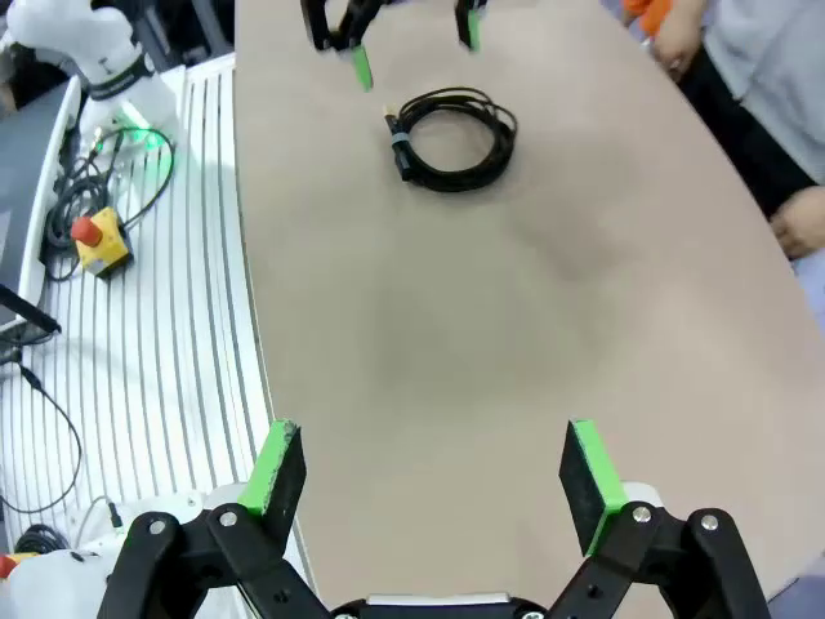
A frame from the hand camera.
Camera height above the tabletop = 15.5 in
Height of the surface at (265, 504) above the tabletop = 11.1 in
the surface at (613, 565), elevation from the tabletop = 11.7 in
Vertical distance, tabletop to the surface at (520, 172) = 0.0 in
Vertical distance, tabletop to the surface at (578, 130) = 0.0 in
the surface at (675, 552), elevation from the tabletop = 11.3 in
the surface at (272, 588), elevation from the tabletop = 12.0 in
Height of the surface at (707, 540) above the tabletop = 11.6 in
